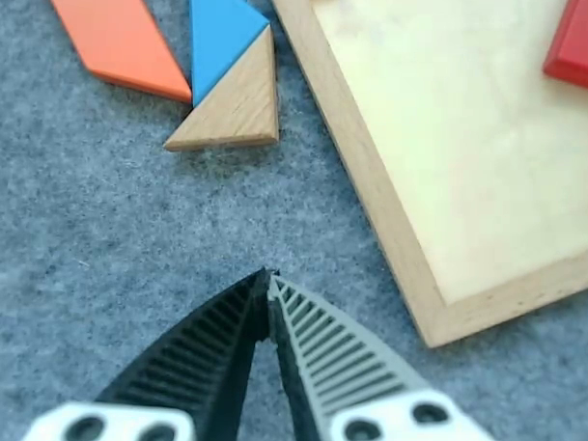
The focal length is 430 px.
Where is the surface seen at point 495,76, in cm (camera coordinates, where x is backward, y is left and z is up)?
(-12.7, -5.8, 4.2)

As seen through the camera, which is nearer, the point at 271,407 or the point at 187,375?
the point at 187,375

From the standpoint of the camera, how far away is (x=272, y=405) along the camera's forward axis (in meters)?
0.130

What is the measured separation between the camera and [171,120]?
13.9 cm

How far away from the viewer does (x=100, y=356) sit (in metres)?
0.137

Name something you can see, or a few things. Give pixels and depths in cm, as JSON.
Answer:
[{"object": "plain wooden triangle", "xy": [238, 104], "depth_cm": 12.7}, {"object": "blue triangle", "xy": [218, 28], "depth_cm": 12.9}, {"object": "orange parallelogram", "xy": [115, 34], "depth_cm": 13.2}]

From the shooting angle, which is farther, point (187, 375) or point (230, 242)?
point (230, 242)

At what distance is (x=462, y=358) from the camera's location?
126 mm

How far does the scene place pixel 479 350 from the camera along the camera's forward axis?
0.411 ft

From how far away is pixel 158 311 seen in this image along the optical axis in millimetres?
136

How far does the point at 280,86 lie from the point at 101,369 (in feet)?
0.342

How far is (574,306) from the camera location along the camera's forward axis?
123 mm

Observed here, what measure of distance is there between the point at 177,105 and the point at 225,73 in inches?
0.82

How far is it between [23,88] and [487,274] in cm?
15.7

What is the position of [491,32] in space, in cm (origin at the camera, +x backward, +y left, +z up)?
(-12.7, -5.8, 5.5)

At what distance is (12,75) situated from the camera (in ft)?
0.477

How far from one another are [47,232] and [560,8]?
17.0cm

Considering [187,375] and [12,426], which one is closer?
[187,375]
